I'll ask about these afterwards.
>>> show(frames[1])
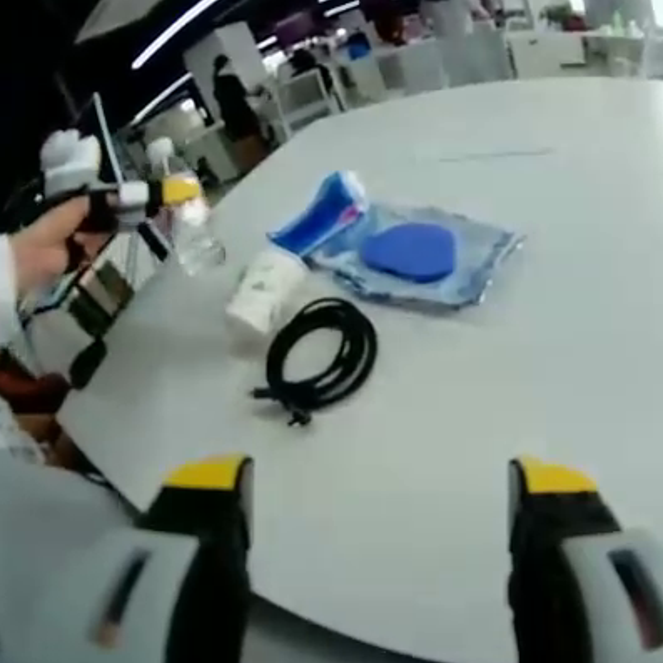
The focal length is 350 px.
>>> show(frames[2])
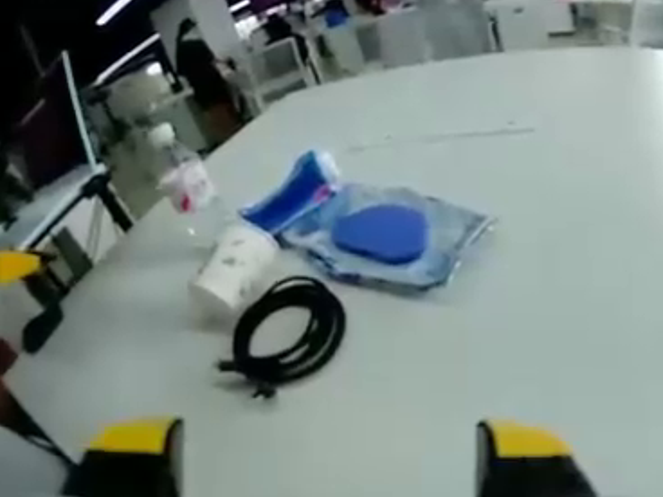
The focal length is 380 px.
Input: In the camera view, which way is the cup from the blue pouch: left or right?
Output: left
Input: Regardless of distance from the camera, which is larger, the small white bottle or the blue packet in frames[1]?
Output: the blue packet
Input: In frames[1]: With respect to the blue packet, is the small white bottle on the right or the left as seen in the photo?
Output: left
